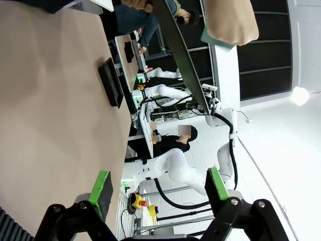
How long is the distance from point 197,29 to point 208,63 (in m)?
0.99

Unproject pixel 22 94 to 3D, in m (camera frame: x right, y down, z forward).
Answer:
(-0.220, -0.045, 0.228)

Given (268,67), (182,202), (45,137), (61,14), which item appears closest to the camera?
(45,137)

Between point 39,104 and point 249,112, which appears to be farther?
point 249,112

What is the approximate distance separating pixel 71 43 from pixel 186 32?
175.42 inches

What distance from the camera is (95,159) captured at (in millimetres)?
458

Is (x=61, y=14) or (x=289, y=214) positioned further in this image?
(x=289, y=214)

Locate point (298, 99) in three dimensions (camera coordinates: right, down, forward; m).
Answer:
(2.655, -0.452, 2.758)

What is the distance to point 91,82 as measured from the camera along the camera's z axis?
534 mm

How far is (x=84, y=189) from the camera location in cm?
36.4

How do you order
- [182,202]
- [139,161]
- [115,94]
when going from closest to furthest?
[115,94] < [139,161] < [182,202]

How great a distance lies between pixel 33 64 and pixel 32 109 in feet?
0.29

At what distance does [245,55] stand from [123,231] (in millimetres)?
4868

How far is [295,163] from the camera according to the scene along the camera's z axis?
8.961ft

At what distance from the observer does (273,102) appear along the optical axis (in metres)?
4.58

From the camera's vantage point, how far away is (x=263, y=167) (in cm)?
293.0

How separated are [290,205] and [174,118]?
3.79m

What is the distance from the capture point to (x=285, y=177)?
2.57 meters

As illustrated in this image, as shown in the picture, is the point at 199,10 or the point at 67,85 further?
the point at 199,10

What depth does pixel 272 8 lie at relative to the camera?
139.86 inches

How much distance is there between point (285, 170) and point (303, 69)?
3237mm

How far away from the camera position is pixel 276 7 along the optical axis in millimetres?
3520

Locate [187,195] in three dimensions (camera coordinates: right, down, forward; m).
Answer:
(0.480, 1.268, 2.979)
